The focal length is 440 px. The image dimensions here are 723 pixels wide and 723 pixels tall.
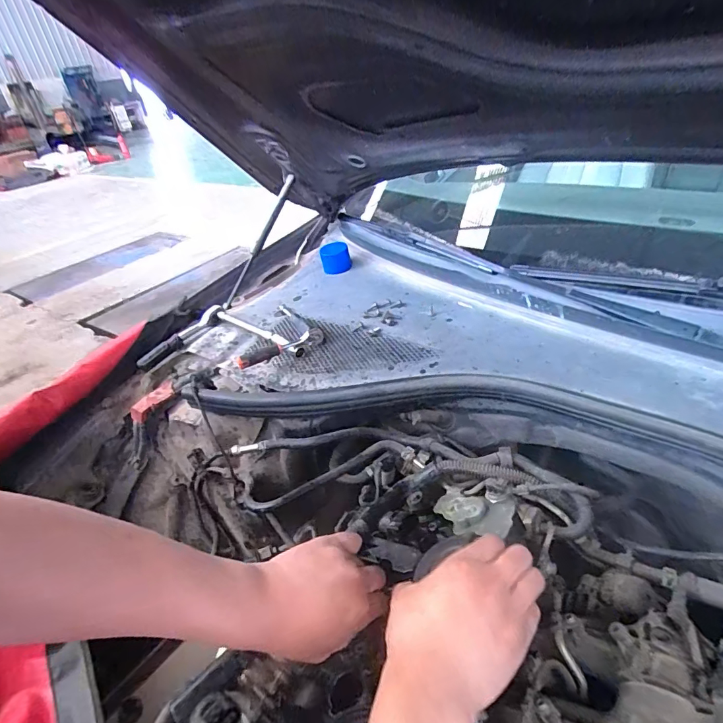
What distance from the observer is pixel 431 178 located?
1.357m

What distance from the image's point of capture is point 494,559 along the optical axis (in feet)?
1.248

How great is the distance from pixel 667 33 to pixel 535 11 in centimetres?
11.8

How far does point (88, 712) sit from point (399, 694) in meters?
0.400

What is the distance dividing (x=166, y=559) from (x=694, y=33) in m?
0.629

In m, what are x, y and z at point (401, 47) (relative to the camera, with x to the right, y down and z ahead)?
(0.047, -0.371, 0.514)

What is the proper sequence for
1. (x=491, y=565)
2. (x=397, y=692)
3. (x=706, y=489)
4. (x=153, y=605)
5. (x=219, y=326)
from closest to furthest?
(x=397, y=692), (x=153, y=605), (x=491, y=565), (x=706, y=489), (x=219, y=326)

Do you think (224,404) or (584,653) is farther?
(224,404)

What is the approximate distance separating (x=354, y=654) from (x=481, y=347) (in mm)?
444

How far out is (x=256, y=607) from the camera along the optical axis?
1.173 ft

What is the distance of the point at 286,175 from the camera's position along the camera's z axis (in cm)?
92.6

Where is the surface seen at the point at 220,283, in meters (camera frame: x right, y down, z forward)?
(-0.313, -0.171, 0.961)

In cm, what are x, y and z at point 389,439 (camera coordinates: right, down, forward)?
(4.3, 11.9, 66.2)

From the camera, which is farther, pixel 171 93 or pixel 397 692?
pixel 171 93

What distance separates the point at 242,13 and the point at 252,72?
149 millimetres

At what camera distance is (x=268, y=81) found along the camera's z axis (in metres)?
0.661

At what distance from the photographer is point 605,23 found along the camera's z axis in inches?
15.64

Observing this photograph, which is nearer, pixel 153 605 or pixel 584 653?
pixel 153 605

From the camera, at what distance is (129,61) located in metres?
0.681

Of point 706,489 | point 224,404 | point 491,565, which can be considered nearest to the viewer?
point 491,565

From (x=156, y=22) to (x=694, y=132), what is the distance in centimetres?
69.6

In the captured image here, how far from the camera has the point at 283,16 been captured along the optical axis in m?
0.491

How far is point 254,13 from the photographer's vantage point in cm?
49.5
